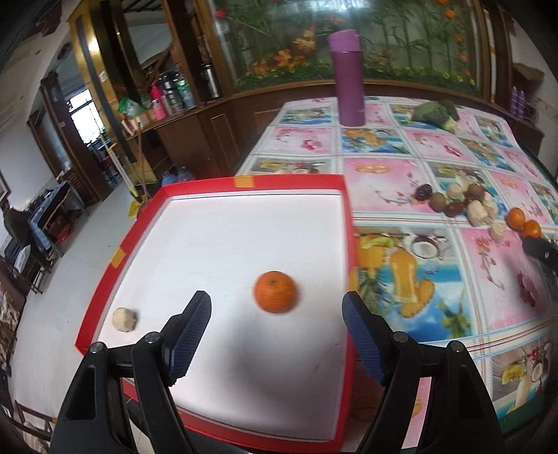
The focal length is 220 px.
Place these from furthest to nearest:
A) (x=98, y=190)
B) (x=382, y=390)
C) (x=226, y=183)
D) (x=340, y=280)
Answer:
(x=98, y=190), (x=226, y=183), (x=340, y=280), (x=382, y=390)

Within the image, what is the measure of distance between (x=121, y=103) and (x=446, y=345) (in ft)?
6.801

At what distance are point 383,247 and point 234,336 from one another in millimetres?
160

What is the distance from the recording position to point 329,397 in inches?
4.57

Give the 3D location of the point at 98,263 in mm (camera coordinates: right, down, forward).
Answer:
(-1723, 258, 1542)

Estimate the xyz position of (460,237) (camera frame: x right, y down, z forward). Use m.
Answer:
(0.205, 0.001, 0.175)

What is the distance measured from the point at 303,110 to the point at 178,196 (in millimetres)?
425

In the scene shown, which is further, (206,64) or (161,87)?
(161,87)

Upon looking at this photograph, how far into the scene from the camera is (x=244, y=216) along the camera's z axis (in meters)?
0.251

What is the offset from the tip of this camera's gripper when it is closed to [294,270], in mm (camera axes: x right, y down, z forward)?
(16, -4, 61)

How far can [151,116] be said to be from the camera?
4.472 ft

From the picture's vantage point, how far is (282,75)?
106.1 centimetres

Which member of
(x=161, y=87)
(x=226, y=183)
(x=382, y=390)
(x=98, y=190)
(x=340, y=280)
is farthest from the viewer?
(x=98, y=190)

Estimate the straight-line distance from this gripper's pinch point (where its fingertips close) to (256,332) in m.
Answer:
0.052

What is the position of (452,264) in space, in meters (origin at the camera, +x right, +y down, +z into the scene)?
(0.174, 0.028, 0.160)

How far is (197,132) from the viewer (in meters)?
1.275

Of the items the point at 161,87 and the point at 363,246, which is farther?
the point at 161,87

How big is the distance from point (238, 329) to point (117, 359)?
0.364ft

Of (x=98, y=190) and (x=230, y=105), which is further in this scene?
(x=98, y=190)

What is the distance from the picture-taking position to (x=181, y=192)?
0.295 meters

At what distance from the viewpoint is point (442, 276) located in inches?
6.12

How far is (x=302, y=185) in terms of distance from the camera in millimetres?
253

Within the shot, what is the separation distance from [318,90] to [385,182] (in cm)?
111.8

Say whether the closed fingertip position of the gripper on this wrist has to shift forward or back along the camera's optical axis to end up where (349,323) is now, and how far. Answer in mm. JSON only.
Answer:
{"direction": "back", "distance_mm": 30}

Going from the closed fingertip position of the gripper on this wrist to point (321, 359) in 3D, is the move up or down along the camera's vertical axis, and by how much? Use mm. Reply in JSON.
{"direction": "down", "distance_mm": 55}

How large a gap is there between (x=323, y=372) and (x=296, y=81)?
1.402 m

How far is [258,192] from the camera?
27.2 centimetres
